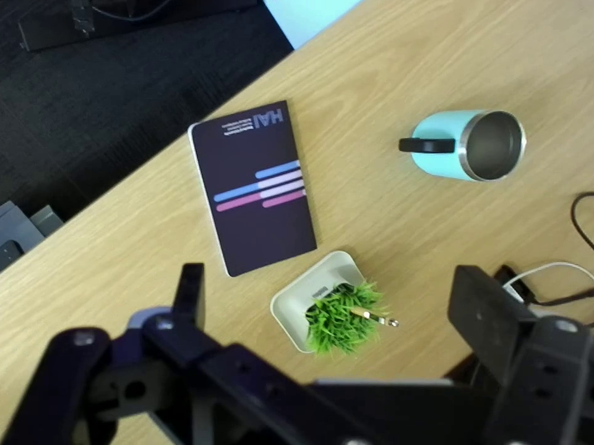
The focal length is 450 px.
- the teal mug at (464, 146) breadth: 8.7 centimetres
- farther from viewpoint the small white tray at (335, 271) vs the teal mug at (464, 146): the small white tray
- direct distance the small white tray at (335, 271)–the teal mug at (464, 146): 23.9 centimetres
